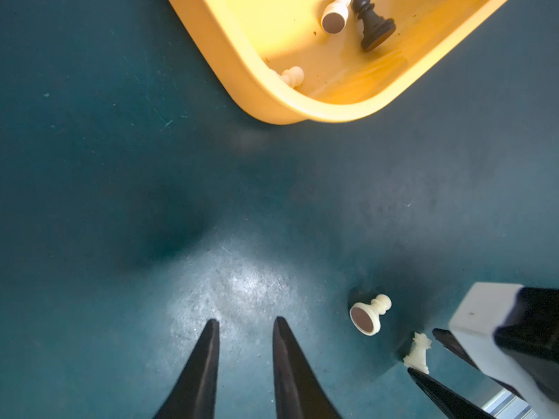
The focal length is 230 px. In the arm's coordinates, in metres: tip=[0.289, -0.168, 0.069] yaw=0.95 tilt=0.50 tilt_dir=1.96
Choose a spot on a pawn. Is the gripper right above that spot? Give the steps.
Pawn: at (363, 313)
Going straight down, the gripper lands at: (220, 283)
Offset right in the picture: about 0.104 m
Offset up in the picture: about -0.029 m
Picture right, in the arm's axes = (cos(yaw), sin(yaw)) = (cos(0.95), sin(0.95)) = (0.582, 0.813)
Picture up, in the arm's axes = (-sin(yaw), cos(yaw)) = (-0.813, 0.582)
Move = offset right * picture right + offset up * picture up = 0.104 * (0.582, 0.813) + (-0.029) * (-0.813, 0.582) = (0.084, 0.068) m
Goal = tip + move = (0.289, -0.168) + (0.084, 0.068) = (0.373, -0.100) m
Length of the move = sqrt(0.084^2 + 0.068^2) = 0.108 m
Lined up (within 0.02 m)? 0.108 >= 0.02, so no
